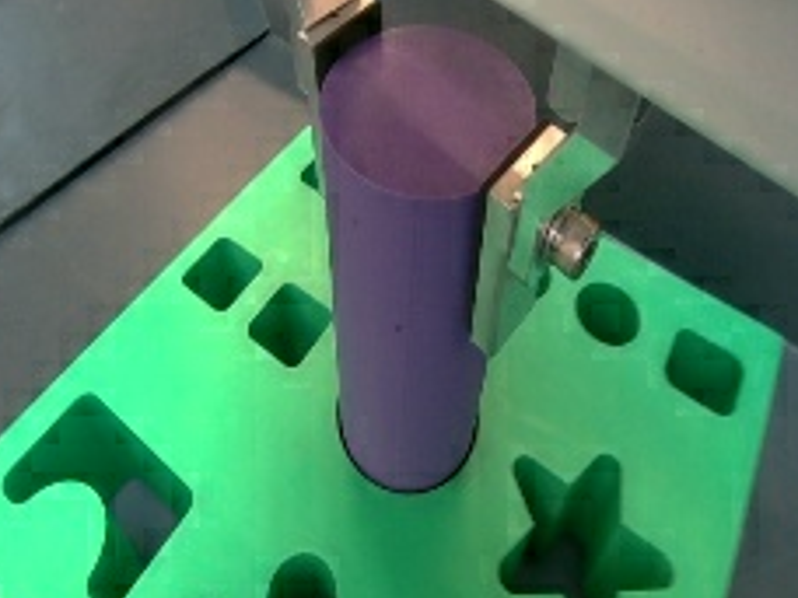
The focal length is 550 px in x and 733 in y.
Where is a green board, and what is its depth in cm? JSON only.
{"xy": [183, 529], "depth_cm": 17.7}
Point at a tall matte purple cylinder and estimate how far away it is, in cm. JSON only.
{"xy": [414, 124], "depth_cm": 11.9}
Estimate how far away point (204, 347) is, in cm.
21.3
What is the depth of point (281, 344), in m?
0.240
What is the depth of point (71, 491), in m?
0.183
